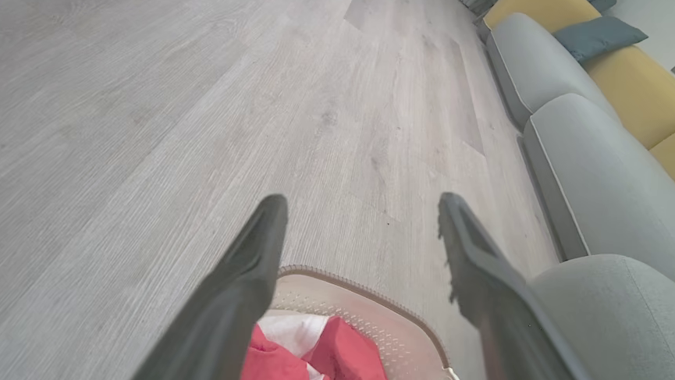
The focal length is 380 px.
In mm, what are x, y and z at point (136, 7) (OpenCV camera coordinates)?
(-468, -425, 883)

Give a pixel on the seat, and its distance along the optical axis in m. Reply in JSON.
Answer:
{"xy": [657, 349], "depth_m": 0.529}

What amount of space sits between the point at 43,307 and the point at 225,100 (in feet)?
1.699

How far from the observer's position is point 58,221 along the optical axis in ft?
1.778

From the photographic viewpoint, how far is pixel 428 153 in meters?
1.228

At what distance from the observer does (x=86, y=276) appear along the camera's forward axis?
0.521 m

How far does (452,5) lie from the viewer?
122.46 inches

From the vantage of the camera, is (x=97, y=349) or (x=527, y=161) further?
(x=527, y=161)

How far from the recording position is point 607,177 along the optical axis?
4.067ft

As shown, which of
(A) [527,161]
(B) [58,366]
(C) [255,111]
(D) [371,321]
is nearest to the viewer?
(B) [58,366]

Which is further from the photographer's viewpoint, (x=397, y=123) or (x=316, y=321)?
(x=397, y=123)

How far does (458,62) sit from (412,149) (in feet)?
3.967

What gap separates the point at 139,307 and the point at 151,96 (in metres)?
0.415

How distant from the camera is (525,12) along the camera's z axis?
2.711 m

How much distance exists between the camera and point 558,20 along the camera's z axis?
2.665m

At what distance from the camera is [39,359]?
450mm

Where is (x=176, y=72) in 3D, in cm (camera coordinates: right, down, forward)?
(-34.4, -25.2, 82.5)

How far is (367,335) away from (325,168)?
0.419 meters

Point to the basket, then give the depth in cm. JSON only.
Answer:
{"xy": [407, 335], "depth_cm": 57.1}
